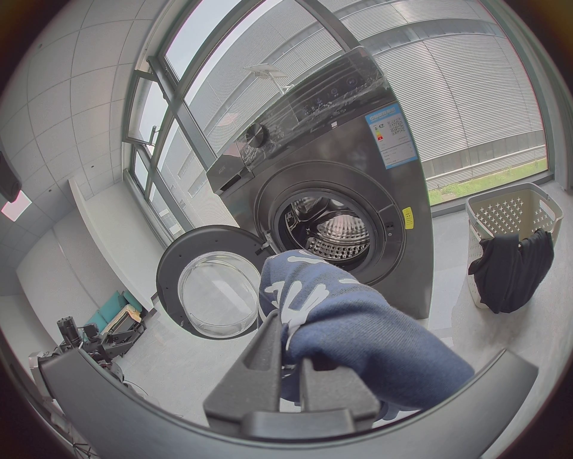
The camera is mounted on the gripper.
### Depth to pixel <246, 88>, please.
about 93.3 centimetres

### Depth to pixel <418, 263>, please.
about 32.8 centimetres

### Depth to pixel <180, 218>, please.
about 234.8 centimetres

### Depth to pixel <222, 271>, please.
about 46.7 centimetres

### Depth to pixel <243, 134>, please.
about 36.5 centimetres

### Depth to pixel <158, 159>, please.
about 191.8 centimetres

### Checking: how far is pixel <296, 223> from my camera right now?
about 82.5 centimetres

